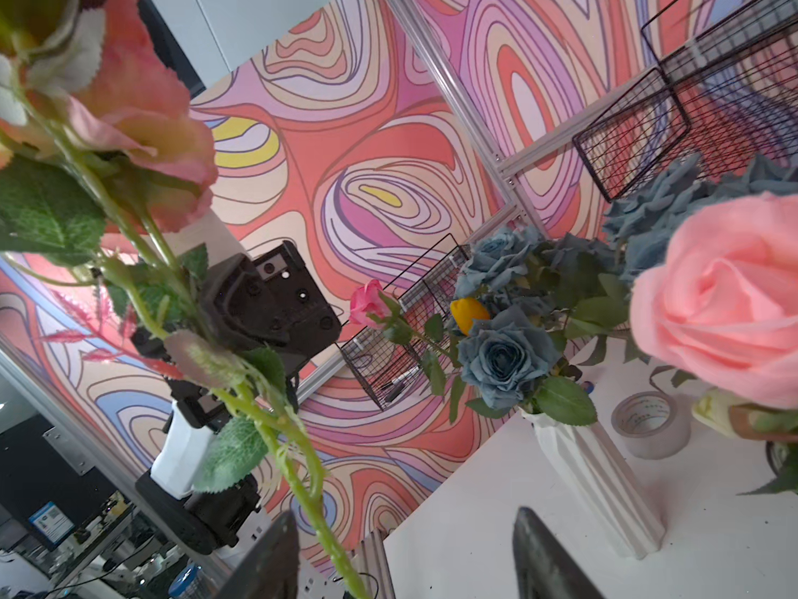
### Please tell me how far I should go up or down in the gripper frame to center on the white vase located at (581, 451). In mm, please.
Move the gripper 241 millimeters down.

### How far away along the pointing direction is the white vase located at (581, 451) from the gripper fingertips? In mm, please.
Close to 268 millimeters.

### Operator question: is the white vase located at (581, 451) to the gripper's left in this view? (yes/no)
No.

